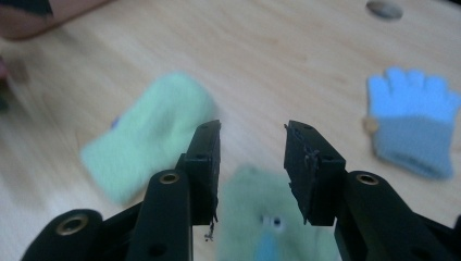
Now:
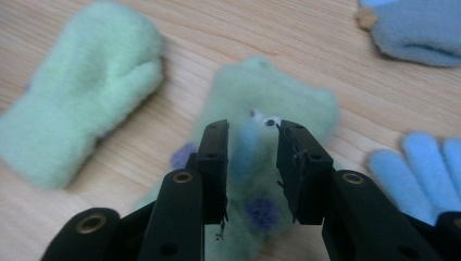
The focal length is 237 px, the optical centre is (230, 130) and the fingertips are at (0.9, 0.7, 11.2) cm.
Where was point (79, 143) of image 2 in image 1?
[145, 174]
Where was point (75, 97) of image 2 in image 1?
[148, 141]
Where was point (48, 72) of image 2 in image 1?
[133, 116]
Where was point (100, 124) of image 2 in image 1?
[161, 164]
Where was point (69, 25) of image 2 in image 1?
[155, 86]
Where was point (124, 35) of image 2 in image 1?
[192, 104]
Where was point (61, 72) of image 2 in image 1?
[142, 119]
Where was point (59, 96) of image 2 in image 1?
[137, 137]
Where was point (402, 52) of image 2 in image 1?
[393, 159]
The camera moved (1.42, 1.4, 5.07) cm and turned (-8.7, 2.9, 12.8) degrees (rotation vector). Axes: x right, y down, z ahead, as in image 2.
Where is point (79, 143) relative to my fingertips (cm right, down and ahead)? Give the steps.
In image 1: (145, 174)
Lens distortion: small
With the camera's turn undone = (145, 174) rotated by (8.7, -2.9, -12.8) degrees = (141, 157)
Disparity in x = 141 − 79 = 62 px
Pixels from centre = 141 − 230 = -89 px
Depth = (focal length × move right − pixels from centre × move ahead) / disparity = (237 × 1.42 − (-89) × 5.07) / 62 = (336.54 − (-451.23)) / 62 = 787.77 / 62 = 12.7 cm
Right of the camera = (x − centre x) × depth / focal length = (79 − 230) × 12.7 / 237 = -8.1 cm
Down from the camera = (y − centre y) × depth / focal length = (143 − 130) × 12.7 / 237 = 0.7 cm
Offset = (right, down, depth) − fingertips = (-8.1, 0.7, 12.7) − (0.9, 0.7, 11.2) = (-9.0, 0.0, 1.5) cm
Would closing now pinch that exact spot? no
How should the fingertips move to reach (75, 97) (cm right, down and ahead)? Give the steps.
In image 1: (148, 141)
Lens distortion: small
With the camera's turn undone = (148, 141) rotated by (8.7, -2.9, -12.8) degrees = (135, 125)
Disparity in x = 135 − 75 = 60 px
Pixels from centre = 135 − 230 = -95 px
Depth = (focal length × move right − pixels from centre × move ahead) / disparity = (237 × 1.42 − (-95) × 5.07) / 60 = (336.54 − (-481.65)) / 60 = 818.19 / 60 = 13.6 cm
Right of the camera = (x − centre x) × depth / focal length = (75 − 230) × 13.6 / 237 = -8.9 cm
Down from the camera = (y − centre y) × depth / focal length = (97 − 130) × 13.6 / 237 = -1.9 cm
Offset = (right, down, depth) − fingertips = (-8.9, -1.9, 13.6) − (0.9, 0.7, 11.2) = (-9.8, -2.6, 2.4) cm
Would closing now pinch that exact spot? no
